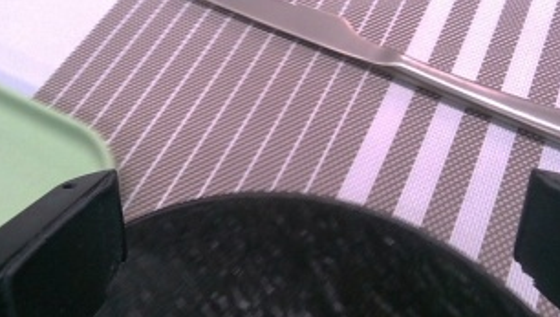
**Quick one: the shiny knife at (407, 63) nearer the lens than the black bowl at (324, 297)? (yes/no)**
no

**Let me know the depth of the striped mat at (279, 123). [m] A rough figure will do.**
0.18

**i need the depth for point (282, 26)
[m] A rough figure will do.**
0.20

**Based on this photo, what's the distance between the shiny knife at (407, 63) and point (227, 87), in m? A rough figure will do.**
0.08

